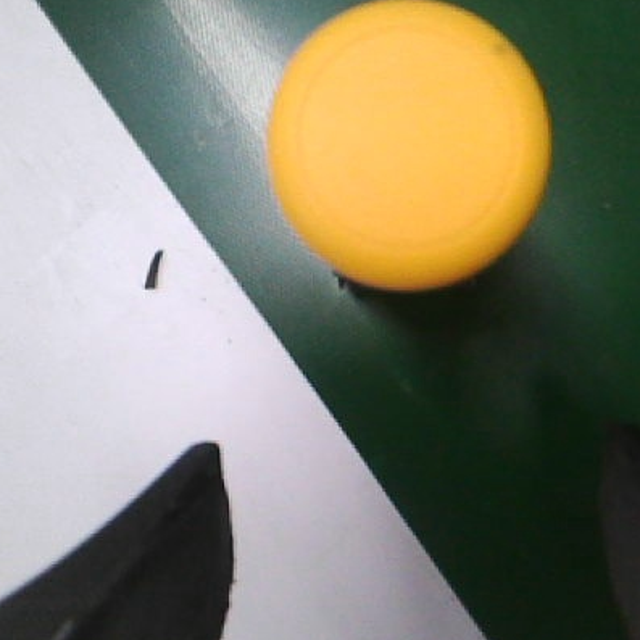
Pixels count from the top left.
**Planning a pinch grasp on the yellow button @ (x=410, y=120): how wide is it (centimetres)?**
I'd say 3.0 cm.

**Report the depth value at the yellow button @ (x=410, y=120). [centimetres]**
Roughly 8.1 cm.

